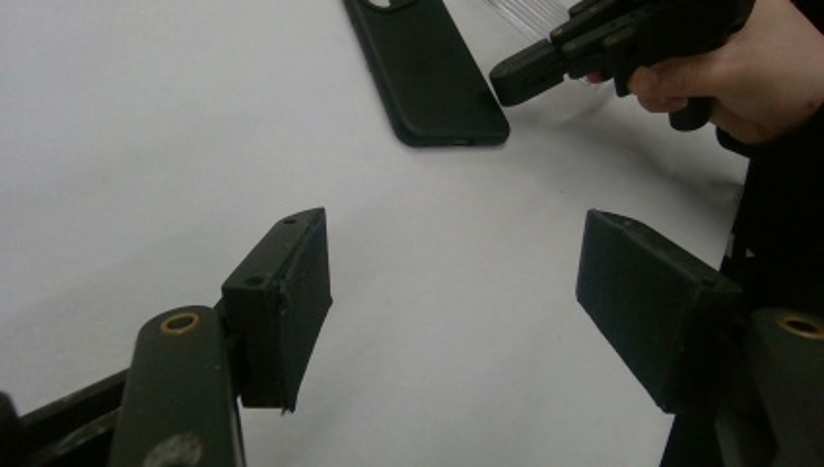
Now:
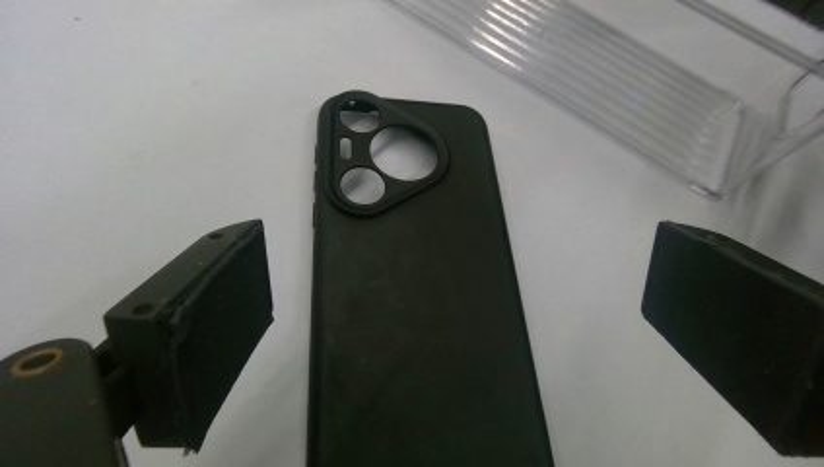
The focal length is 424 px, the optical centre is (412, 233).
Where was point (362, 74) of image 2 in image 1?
out of view
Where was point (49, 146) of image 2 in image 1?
out of view
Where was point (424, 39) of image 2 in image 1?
out of view
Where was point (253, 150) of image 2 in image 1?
out of view
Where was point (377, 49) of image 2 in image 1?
out of view
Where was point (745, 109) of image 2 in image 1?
hidden
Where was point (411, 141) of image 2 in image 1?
out of view
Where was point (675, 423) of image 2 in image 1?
[538, 158]
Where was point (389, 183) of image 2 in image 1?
[392, 0]
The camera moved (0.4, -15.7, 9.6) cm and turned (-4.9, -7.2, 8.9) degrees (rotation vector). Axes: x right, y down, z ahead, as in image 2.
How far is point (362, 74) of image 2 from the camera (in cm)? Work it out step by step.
In image 1: out of view, so can't triangulate
Depth by eye ≈ 21.0 cm
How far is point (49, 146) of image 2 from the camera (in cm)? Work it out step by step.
In image 1: out of view, so can't triangulate
Depth by eye ≈ 16.2 cm
